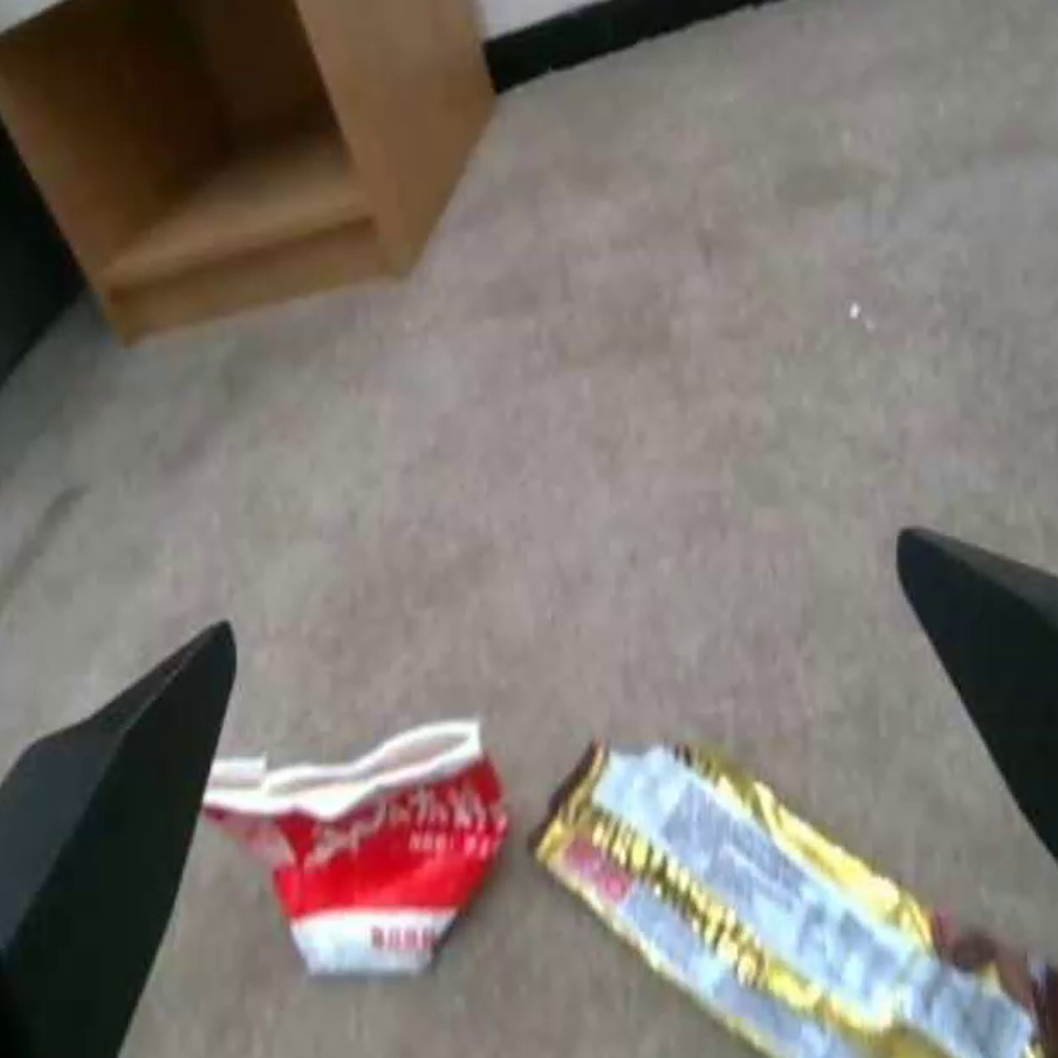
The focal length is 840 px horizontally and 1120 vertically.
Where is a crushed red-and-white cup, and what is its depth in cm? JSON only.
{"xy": [376, 833], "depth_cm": 37.8}
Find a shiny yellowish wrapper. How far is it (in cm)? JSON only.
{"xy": [785, 913], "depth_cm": 31.8}
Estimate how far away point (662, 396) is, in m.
0.545
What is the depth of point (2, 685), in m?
0.621
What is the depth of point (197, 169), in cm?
103.9
